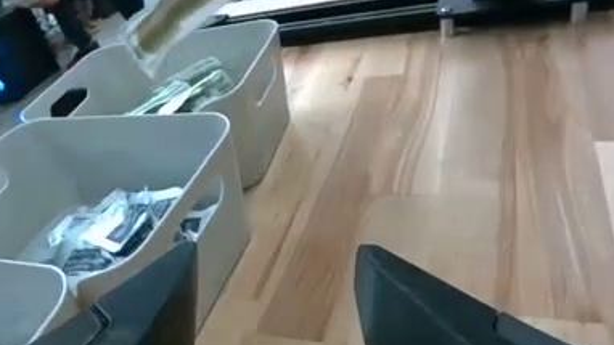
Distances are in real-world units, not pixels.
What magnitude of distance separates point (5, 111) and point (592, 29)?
3264 millimetres

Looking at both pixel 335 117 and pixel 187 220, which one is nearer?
pixel 187 220

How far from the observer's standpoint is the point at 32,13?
10.402 feet

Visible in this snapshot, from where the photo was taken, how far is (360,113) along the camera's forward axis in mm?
446

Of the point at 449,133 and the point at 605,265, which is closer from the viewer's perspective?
the point at 605,265

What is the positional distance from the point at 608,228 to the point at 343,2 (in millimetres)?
402

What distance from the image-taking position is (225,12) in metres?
0.704

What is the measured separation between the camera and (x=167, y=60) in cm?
47.2

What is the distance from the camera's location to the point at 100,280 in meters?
0.221

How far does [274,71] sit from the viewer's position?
0.411 meters

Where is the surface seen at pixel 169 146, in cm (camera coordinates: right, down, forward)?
(-9.3, -1.7, 34.3)

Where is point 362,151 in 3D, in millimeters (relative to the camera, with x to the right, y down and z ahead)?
(40, -16, 401)

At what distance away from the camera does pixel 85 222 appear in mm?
353

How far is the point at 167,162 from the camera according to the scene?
35.1 cm

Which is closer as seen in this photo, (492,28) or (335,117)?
(335,117)

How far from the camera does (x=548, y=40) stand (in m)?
0.479

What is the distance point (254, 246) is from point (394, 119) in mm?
164

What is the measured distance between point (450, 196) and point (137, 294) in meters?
0.289

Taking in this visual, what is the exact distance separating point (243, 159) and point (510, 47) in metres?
0.267

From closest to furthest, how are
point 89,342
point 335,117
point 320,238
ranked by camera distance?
1. point 89,342
2. point 320,238
3. point 335,117

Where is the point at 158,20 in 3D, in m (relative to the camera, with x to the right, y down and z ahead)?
(-0.076, -0.078, 0.259)

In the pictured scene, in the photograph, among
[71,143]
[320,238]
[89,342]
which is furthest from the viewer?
[71,143]

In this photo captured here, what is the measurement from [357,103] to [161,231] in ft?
0.864
